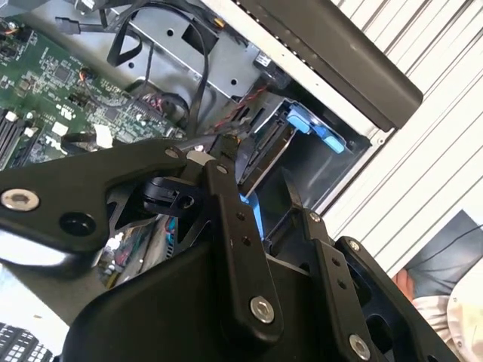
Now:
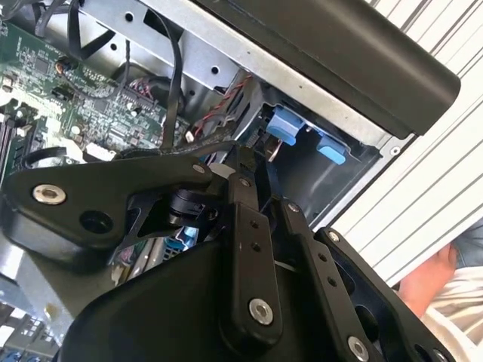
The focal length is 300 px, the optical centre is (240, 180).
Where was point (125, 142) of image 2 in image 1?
hidden
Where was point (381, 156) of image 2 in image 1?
[371, 145]
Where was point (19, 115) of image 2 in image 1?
[28, 117]
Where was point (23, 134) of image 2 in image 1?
[30, 135]
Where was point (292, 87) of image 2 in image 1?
[311, 84]
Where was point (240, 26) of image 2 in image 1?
[279, 35]
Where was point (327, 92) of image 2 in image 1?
[335, 90]
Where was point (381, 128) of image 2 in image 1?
[371, 122]
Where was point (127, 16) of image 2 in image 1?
[169, 32]
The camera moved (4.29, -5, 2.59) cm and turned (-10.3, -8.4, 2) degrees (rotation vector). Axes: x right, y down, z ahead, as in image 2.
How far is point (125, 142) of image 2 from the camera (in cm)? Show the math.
Match in image 1: hidden, so can't triangulate
Depth by eye ≈ 31.3 cm
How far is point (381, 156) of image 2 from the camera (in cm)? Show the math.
Match in image 1: (371, 145)
Lens distortion: small
Without the rotation = (371, 145) rotated by (10.3, 8.4, -2) degrees = (432, 77)
Disparity in y = 77 − 156 = -79 px
Pixels from centre = 77 − 180 = -103 px
Depth = (focal length × move down − pixels from centre × move ahead) ÷ disparity = (300 × (-5) − (-103) × 2.59) ÷ (-79) = (-1500 − (-266.77)) ÷ (-79) = -1233.23 ÷ (-79) = 15.6 cm
